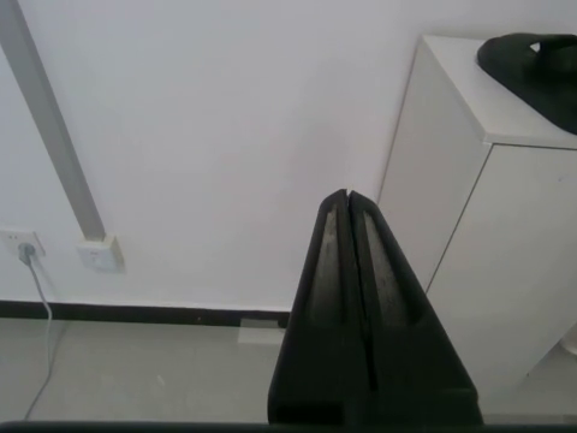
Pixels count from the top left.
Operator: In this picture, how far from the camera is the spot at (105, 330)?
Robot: 103.8 cm
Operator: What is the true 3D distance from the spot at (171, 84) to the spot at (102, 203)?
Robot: 31.0 cm
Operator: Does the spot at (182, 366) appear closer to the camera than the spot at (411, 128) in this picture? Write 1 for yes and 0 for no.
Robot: 0
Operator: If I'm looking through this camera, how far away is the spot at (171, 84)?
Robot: 64.4 cm
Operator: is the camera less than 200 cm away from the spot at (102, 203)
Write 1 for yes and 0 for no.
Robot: 1
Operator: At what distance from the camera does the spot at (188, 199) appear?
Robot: 79.5 cm
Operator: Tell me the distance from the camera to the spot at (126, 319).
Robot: 104.3 cm
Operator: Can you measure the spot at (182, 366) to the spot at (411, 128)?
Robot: 79.9 cm
